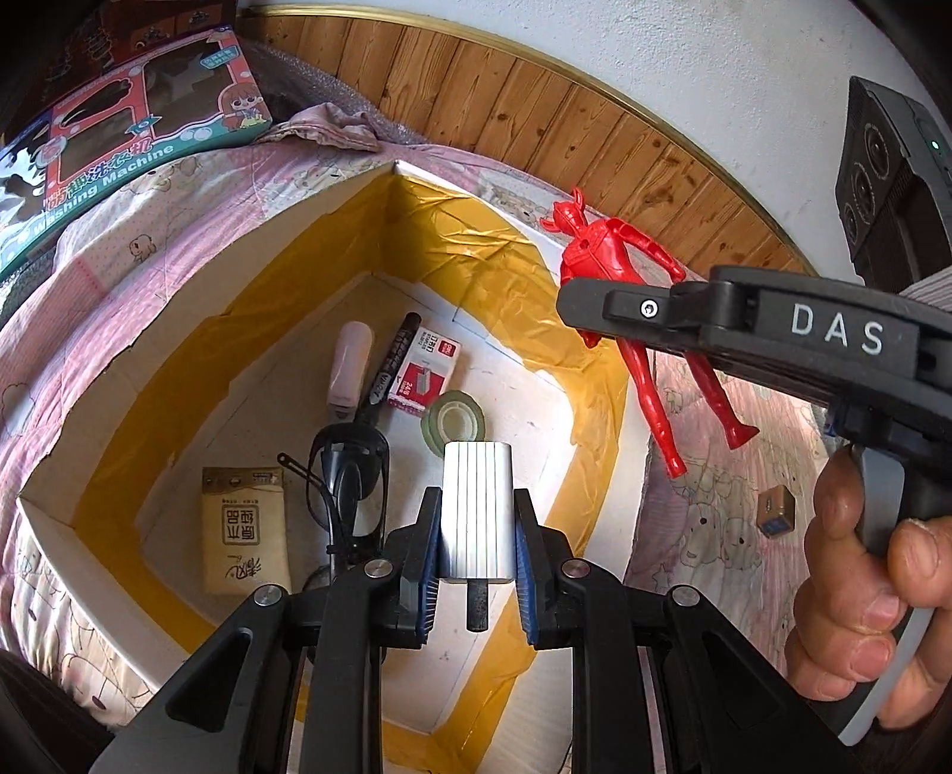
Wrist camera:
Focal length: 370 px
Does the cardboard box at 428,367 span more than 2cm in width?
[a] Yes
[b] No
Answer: a
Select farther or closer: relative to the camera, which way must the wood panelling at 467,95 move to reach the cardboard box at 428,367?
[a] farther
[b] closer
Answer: b
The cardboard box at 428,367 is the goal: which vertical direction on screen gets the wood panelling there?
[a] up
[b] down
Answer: b
